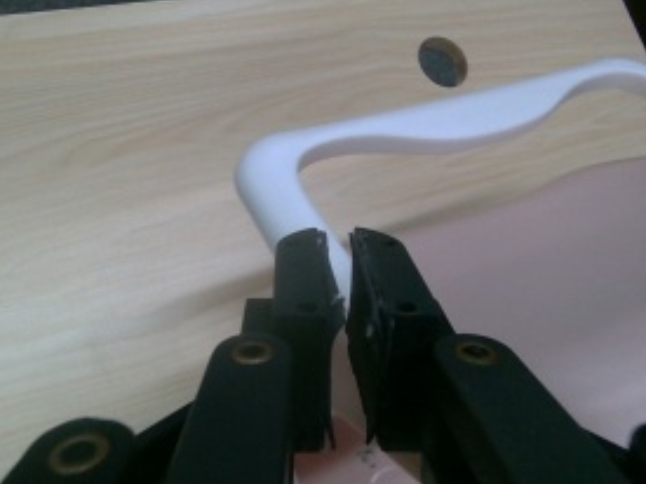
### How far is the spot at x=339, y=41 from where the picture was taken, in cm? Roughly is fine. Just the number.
42

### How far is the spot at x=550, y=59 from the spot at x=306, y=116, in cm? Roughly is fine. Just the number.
26

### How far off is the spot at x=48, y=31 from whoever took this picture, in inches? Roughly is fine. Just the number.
13

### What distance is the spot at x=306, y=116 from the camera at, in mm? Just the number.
395

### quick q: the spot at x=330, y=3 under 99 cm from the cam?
Yes.

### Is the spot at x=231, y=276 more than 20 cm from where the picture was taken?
Yes.

